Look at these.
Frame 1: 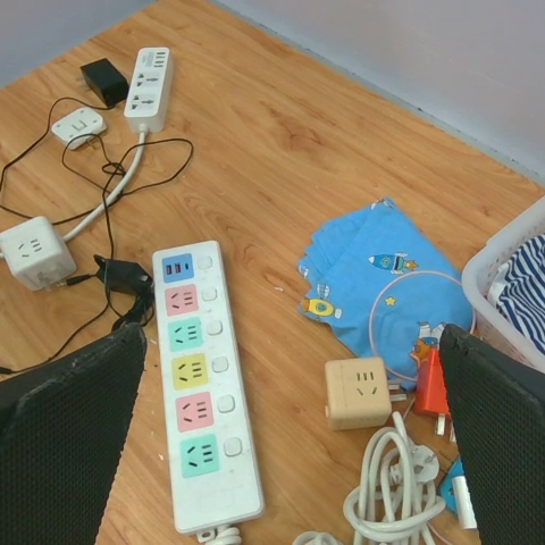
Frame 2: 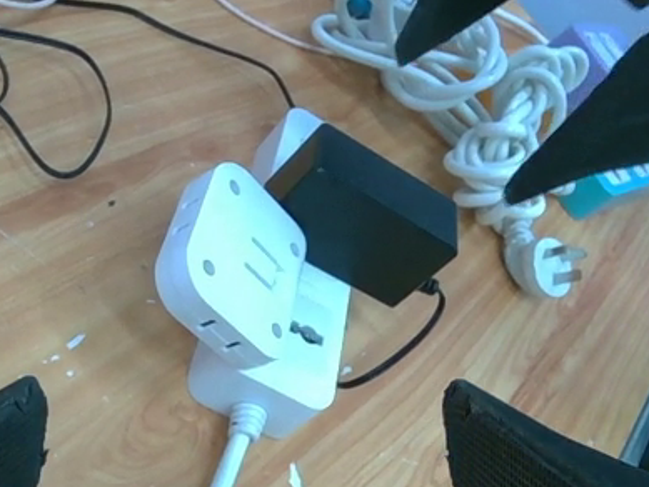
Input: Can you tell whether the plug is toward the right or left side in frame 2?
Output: Right.
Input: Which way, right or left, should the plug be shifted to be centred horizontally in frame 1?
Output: Right.
